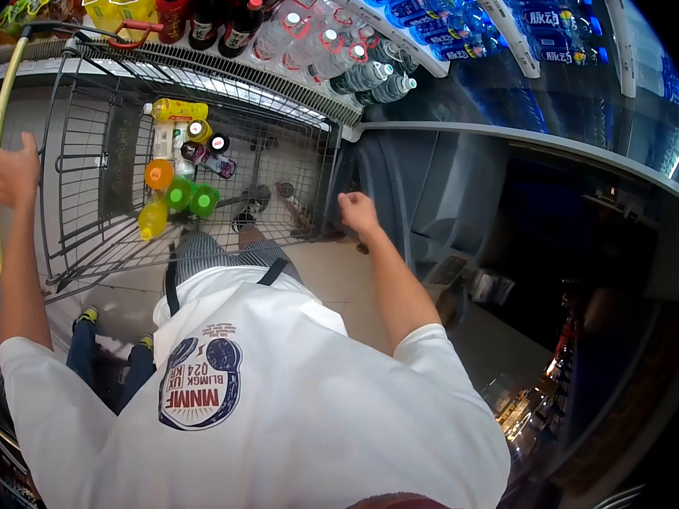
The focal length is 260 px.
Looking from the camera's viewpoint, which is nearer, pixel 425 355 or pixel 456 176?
pixel 425 355

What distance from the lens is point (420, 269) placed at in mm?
785

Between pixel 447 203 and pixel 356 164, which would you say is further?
pixel 356 164

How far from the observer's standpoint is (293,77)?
726 mm

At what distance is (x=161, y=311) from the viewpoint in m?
0.392

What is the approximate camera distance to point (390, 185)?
0.847 metres

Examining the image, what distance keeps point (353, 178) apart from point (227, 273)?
67.1 cm

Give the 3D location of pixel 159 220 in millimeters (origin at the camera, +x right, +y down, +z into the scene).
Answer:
(-473, -90, 563)

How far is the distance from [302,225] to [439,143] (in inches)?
31.58

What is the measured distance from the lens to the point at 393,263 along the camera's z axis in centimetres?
46.5

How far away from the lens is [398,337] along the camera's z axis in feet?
1.360

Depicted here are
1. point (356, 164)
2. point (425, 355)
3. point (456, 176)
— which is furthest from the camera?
point (356, 164)

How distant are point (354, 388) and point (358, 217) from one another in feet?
1.195

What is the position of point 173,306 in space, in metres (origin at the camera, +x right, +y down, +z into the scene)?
(-0.297, 0.095, 0.395)

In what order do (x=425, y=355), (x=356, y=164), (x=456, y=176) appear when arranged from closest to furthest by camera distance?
(x=425, y=355) < (x=456, y=176) < (x=356, y=164)

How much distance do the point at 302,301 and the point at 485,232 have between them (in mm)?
771

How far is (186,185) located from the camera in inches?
23.39

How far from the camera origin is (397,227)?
80.3 cm

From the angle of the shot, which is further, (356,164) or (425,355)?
(356,164)

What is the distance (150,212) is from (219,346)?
522 mm

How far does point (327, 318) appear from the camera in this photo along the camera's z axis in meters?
0.430

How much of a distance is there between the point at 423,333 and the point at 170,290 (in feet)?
1.500

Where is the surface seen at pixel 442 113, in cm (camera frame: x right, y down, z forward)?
(34.1, -45.4, 70.7)
